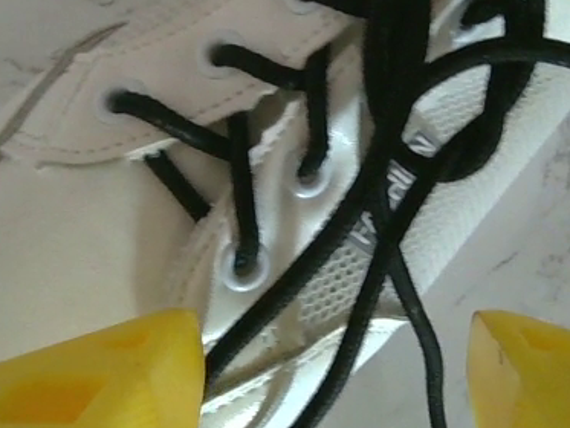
Which is the closer of the two, the point at 306,272 or the point at 43,376? Format: JSON -> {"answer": "point at 43,376"}
Could you estimate how far the shoe at pixel 26,234 is from the camera, in inches? A rough figure will do. Format: JSON -> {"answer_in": 4}
Depth to the point at 356,52, please. Report lengths in inches. A rough figure will do. Format: JSON -> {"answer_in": 4}
Please verify whether the lens is less than 7.1 inches from the point at 569,28. Format: JSON -> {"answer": true}
Estimate the real-world distance between the point at 356,52 and the point at 427,367. Report lengths in inches. A rough figure will do. Format: JSON -> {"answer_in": 4}
